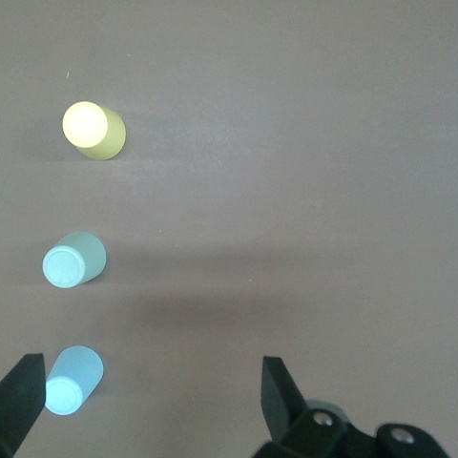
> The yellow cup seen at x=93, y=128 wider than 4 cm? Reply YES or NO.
YES
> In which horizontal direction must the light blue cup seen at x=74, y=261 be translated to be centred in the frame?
right
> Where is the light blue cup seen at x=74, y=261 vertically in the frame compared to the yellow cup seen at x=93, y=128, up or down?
down
